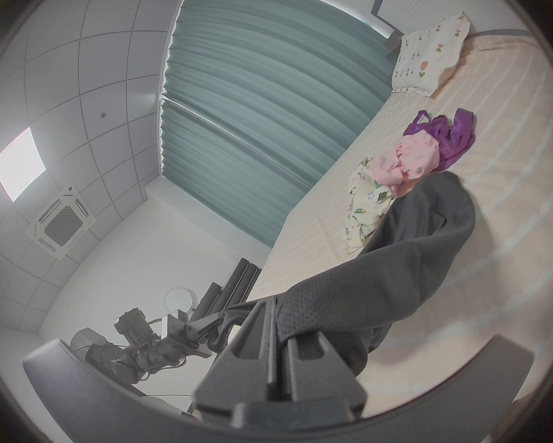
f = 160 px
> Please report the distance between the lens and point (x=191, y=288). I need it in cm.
about 241.0 cm
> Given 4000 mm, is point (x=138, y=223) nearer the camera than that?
yes
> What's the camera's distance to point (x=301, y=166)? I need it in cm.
about 179.8 cm
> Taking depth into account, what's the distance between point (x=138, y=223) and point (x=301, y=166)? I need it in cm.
about 311.9 cm
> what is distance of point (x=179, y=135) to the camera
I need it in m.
about 2.009 m
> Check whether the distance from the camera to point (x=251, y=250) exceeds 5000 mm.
no
